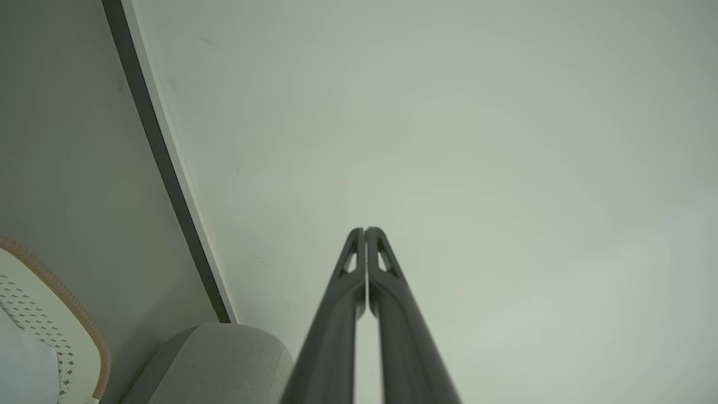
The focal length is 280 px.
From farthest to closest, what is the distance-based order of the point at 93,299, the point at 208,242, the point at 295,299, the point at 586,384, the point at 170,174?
the point at 586,384
the point at 295,299
the point at 208,242
the point at 170,174
the point at 93,299

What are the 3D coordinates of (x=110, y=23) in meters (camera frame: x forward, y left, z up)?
(0.513, 0.499, 0.380)

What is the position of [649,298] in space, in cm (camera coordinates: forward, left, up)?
(83.2, -92.8, -27.2)

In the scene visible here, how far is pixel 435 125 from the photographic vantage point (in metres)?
0.606

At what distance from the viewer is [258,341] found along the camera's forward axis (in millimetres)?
657

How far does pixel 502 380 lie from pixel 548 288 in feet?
1.723

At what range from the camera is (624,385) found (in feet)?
3.577

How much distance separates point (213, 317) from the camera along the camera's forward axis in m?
0.932

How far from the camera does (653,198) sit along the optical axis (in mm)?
653

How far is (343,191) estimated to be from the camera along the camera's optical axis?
2.278 feet

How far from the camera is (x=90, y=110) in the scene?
1.609ft

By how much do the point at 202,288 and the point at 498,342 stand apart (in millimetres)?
1036

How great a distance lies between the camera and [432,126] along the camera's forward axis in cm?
60.6

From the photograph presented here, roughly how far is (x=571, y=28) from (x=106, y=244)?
3.308 feet

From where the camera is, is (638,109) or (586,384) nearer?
(638,109)

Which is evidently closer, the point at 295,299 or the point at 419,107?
the point at 419,107

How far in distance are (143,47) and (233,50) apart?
184 millimetres

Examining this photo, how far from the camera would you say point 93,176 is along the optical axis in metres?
0.505

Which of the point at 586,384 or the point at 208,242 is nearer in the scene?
the point at 208,242

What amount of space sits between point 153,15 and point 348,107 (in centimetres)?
42.0

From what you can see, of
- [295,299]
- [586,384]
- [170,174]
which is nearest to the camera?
[170,174]

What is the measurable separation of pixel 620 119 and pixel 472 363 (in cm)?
92.3

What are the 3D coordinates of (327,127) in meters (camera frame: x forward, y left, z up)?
(0.615, 0.072, 0.195)
